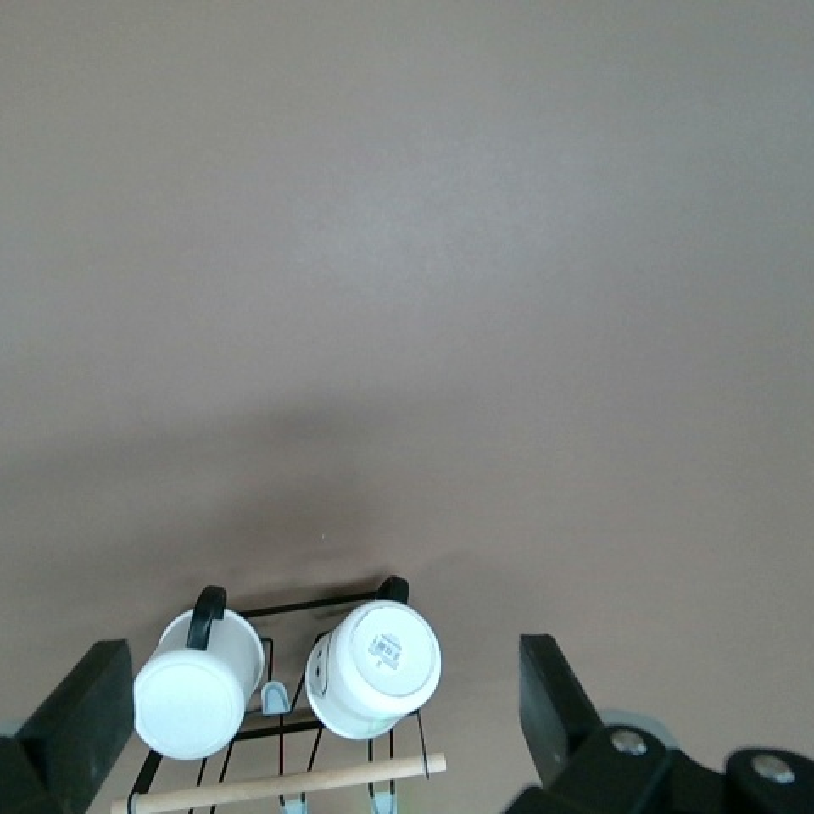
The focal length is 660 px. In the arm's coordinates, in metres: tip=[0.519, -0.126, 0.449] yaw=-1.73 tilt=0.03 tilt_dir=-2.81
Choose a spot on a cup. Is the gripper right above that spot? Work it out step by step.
Cup: at (199, 679)
Where the gripper would land: (348, 406)
Offset right in the image: about -0.112 m
Offset up in the image: about -0.182 m
Image right, in the arm's axes = (cos(yaw), sin(yaw)) = (cos(-1.73), sin(-1.73)) = (-0.159, -0.987)
Image up, in the arm's axes = (-sin(yaw), cos(yaw)) = (0.987, -0.159)
Move = offset right * image right + offset up * image up = -0.112 * (-0.159, -0.987) + (-0.182) * (0.987, -0.159) = (-0.162, 0.139) m
New position = tip + move = (0.519, -0.126) + (-0.162, 0.139) = (0.357, 0.013) m
Distance to move = sqrt((-0.162)^2 + 0.139^2) = 0.213 m
Lined up (within 0.02 m)? 0.213 >= 0.02, so no
